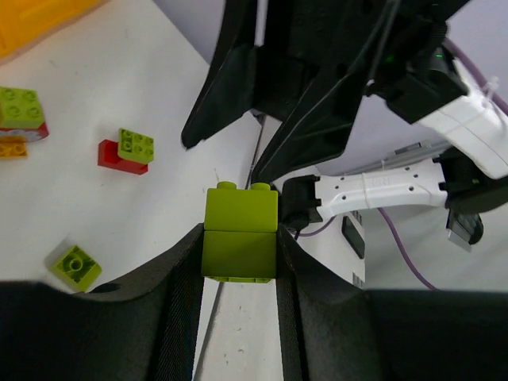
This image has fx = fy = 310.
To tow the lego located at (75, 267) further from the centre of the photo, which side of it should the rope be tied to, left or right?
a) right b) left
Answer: b
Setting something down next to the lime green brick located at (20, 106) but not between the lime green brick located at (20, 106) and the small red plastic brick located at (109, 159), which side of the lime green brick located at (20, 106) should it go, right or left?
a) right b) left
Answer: b
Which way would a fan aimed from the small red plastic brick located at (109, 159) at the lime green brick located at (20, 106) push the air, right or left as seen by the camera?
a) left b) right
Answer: a
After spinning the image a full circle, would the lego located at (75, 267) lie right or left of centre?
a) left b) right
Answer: a
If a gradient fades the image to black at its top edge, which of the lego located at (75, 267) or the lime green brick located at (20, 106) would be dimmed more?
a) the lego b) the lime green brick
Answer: b
